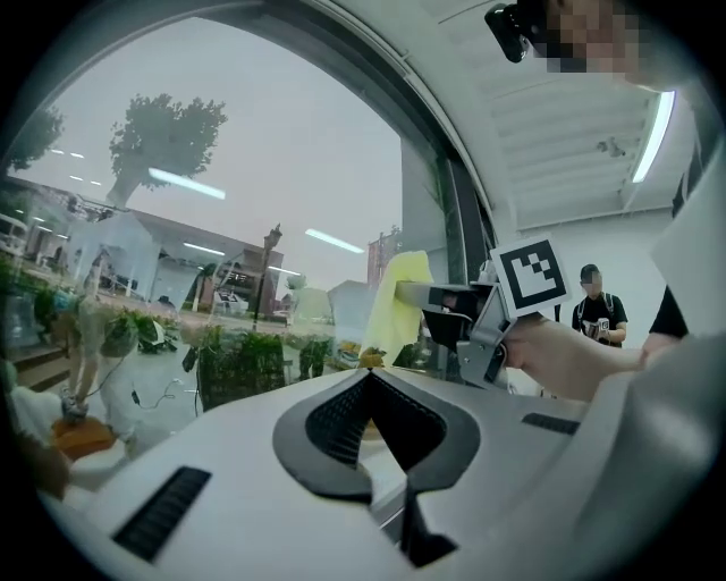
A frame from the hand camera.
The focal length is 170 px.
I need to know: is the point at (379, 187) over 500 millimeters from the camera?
yes

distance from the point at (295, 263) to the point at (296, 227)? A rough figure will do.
129 millimeters

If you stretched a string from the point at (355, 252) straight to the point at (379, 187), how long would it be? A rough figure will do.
411 millimeters

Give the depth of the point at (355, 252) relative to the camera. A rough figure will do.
696 millimeters

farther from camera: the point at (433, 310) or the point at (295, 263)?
the point at (295, 263)

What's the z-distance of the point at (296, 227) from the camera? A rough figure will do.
556 millimeters

